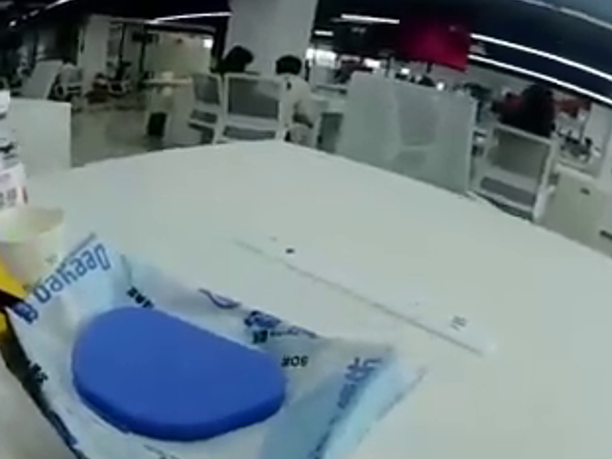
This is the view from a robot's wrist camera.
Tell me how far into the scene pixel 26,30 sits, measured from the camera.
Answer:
13.6 ft, roughly.
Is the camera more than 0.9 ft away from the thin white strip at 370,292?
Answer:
yes
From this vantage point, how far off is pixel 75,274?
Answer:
The camera is 0.7 ft from pixel 75,274.
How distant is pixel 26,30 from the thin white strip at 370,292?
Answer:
It comes to 19.5 ft.
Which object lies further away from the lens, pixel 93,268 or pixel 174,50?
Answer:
Looks like pixel 174,50.
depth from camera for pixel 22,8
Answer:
It's about 13.2 ft away.
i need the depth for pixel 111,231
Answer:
1.5 ft, roughly.
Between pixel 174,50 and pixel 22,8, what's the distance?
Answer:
About 7.5 ft apart.
